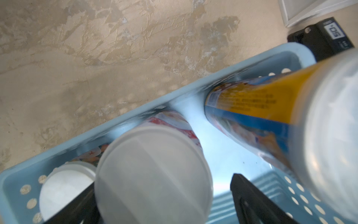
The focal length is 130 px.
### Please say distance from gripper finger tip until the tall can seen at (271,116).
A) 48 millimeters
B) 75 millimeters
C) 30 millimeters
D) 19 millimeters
B

